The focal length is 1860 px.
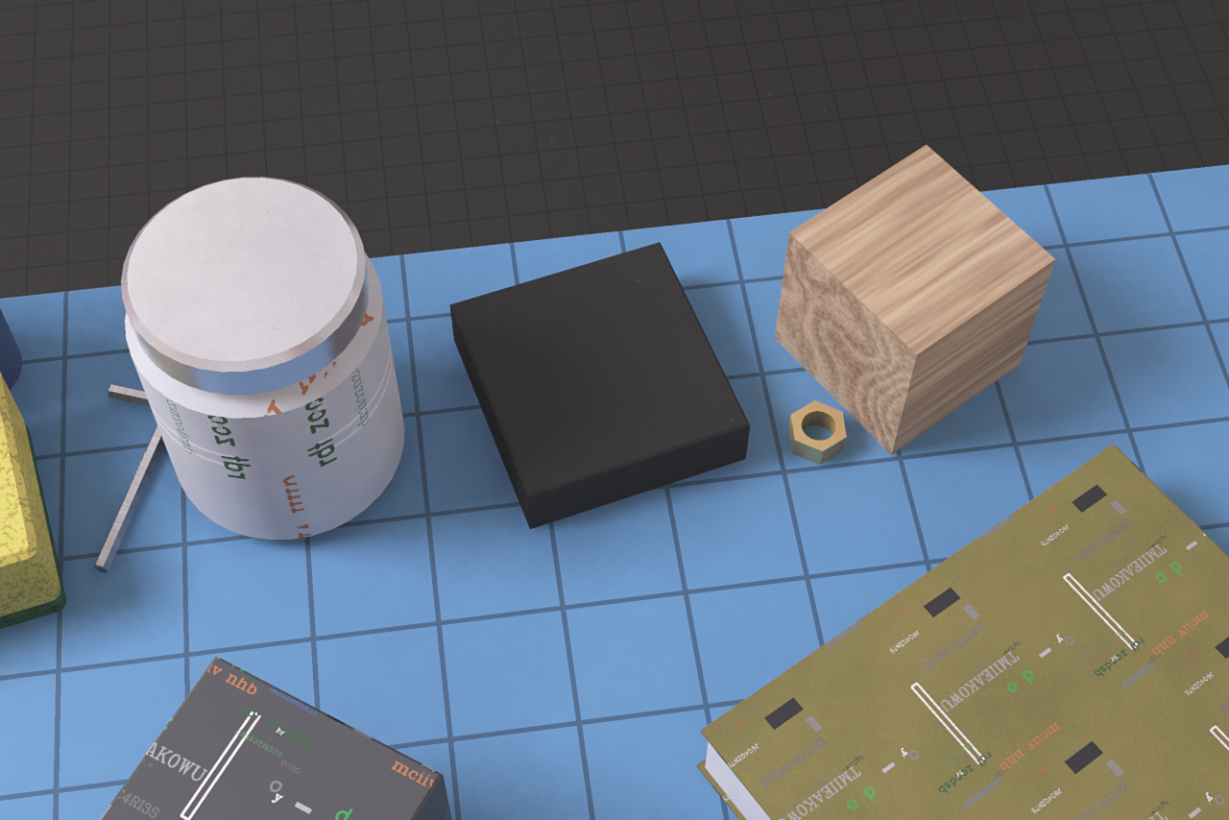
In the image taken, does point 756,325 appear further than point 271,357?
Yes

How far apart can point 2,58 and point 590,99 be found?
0.565 metres

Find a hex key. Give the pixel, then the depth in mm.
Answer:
[134, 485], 566 mm

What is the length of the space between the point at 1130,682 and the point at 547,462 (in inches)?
6.95

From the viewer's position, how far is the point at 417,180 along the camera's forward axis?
1.699 metres

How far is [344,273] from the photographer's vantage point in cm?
49.7

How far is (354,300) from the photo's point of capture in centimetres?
49.5

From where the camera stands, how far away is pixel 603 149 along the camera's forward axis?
1.720 m

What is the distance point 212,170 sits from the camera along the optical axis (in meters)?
1.704

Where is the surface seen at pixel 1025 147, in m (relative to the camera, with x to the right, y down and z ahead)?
(0.382, -0.244, 1.724)

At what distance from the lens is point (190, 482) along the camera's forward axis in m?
0.543

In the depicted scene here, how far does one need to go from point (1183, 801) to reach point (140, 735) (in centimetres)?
28.7

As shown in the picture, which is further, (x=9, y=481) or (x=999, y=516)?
(x=999, y=516)

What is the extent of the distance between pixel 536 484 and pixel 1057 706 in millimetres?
160

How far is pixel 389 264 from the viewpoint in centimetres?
61.6

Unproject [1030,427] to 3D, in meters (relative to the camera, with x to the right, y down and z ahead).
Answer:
(0.131, 0.006, 0.583)

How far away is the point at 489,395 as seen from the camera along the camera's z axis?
0.563 meters

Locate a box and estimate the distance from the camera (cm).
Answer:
[598, 384], 56.6 cm

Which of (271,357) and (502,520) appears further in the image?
(502,520)
